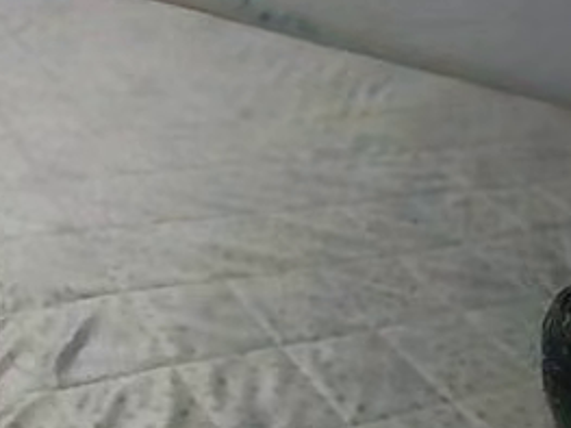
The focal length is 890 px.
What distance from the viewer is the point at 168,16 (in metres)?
1.33

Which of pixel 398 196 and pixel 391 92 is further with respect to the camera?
pixel 391 92

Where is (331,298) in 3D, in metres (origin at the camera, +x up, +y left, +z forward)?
(-0.075, -0.038, 0.783)

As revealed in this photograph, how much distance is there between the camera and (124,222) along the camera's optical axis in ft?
2.70

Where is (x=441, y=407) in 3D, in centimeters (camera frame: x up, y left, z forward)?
(-15.0, -12.0, 68.9)

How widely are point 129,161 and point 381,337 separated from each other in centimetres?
34.2

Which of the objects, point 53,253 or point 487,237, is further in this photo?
point 487,237

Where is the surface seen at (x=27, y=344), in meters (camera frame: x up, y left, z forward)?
(-0.099, 0.197, 0.651)

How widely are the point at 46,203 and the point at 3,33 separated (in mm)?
437

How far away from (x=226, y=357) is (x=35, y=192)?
282 millimetres

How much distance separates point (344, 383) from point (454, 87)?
70.9 cm

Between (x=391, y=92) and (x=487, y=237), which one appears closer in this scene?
(x=487, y=237)

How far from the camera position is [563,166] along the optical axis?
1.12 meters

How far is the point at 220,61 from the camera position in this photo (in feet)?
4.00

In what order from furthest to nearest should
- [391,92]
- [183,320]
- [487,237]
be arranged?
[391,92] → [487,237] → [183,320]

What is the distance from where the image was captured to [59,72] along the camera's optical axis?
42.70 inches

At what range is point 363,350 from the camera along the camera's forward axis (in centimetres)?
73.1

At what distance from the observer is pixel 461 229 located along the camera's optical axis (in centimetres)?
94.0

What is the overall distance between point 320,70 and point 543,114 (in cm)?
31.8

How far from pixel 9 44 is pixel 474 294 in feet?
2.24

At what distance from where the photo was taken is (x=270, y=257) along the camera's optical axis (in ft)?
2.70

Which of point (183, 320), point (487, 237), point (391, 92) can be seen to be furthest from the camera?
point (391, 92)

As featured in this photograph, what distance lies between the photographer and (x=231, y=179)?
93.6 centimetres
